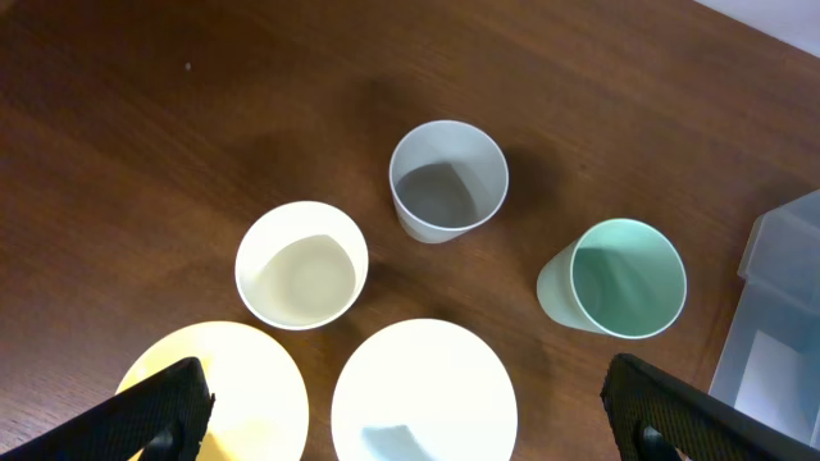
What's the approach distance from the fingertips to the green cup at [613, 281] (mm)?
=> 207 mm forward.
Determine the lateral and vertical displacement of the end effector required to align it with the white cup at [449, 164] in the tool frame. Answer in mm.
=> Move the gripper 30 mm right and 23 mm down.
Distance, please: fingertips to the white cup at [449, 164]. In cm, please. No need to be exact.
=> Around 25 cm, I'd say.
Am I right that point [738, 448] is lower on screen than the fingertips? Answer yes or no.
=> Yes.
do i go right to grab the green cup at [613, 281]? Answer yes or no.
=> yes
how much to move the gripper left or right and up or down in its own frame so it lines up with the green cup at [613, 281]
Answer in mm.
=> In the end effector's frame, pointing the fingers straight at the green cup at [613, 281] calls for a shift of 160 mm right and 107 mm down.
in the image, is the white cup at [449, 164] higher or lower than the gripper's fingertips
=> The white cup at [449, 164] is higher in the image.
